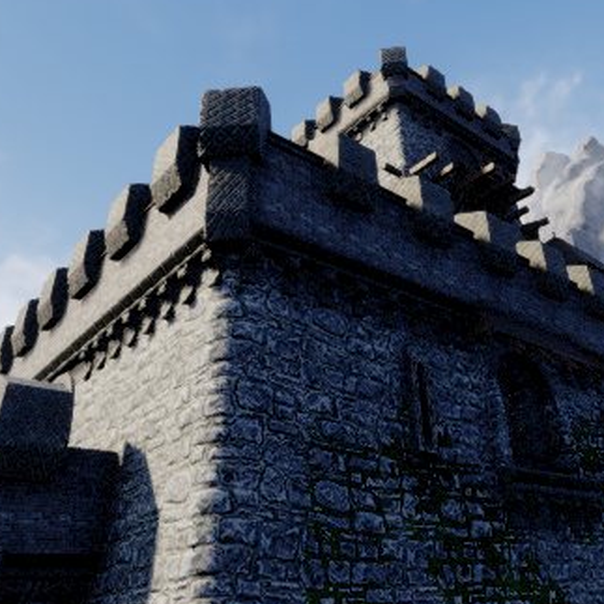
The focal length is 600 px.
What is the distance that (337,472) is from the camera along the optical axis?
1235cm

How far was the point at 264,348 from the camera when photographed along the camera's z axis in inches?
486

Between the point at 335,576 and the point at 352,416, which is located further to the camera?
the point at 352,416

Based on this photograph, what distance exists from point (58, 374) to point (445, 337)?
39.9 feet

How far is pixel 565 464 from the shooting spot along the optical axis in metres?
17.4

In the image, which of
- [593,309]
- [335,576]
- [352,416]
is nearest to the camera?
[335,576]

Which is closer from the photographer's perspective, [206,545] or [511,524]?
[206,545]

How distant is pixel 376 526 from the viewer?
490 inches

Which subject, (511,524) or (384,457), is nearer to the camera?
(384,457)

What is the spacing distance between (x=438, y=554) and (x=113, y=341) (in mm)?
9950

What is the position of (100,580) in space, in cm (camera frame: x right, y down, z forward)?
(-404, 559, 1333)

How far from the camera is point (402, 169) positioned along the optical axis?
28456mm

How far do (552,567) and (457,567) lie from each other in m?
3.65

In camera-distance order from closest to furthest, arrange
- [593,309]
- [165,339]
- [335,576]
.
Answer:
[335,576] < [165,339] < [593,309]

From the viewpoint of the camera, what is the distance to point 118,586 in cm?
1253

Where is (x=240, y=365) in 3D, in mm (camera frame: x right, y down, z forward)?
(-1149, 1174, 11926)

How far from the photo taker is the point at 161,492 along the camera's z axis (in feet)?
39.8

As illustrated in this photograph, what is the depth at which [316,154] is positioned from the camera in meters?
15.0

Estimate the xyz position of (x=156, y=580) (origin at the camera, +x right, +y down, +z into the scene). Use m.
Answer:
(-2.49, 4.81, 11.35)

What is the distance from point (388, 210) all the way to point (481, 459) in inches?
269

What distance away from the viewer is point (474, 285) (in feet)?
56.2

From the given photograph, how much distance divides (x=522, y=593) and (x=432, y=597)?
308 cm

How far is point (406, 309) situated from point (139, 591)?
8.42 metres
